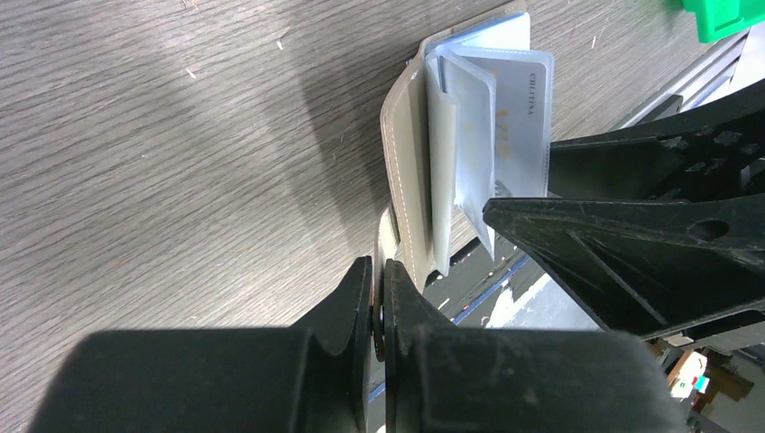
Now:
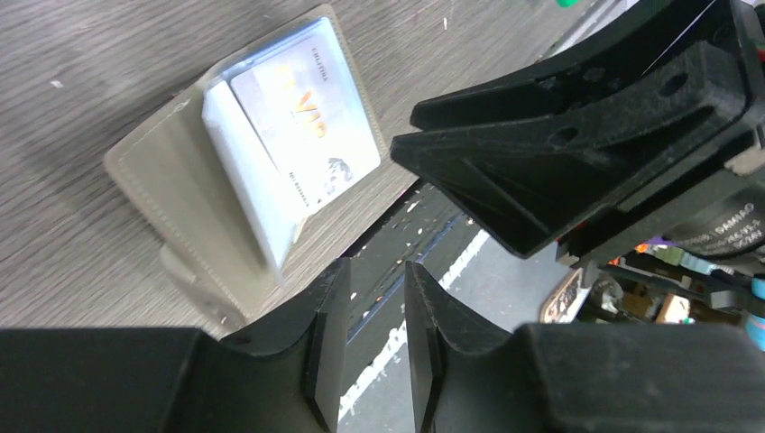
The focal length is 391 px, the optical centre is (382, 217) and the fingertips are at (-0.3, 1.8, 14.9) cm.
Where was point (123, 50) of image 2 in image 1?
[338, 21]
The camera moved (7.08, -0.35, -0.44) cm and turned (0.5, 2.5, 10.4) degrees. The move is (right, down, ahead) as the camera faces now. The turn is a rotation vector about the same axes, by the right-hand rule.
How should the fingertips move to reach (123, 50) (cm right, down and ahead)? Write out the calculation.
Match in image 1: (338, 21)
Lens distortion: small
Corrected for the turn = (338, 21) rotated by (-0.5, -2.5, -10.4) degrees = (286, 36)
Parallax in x = 286 - 123 = 163 px
Pixels from centre = 286 - 382 = -96 px
Depth = (focal length · move right - pixels from centre · move ahead) / parallax = (391 · 7.08 - (-96) · (-0.44)) / 163 = (2768.28 - 42.24) / 163 = 2726.04 / 163 = 16.7 cm
Right of the camera ≈ -11.2 cm
Down from the camera ≈ -7.2 cm
From the fingertips = (right, down, depth) - fingertips = (-11.2, -7.2, 16.7) - (-0.3, 1.8, 14.9) = (-10.9, -9.0, 1.8) cm
Would the fingertips close on that exact spot? no
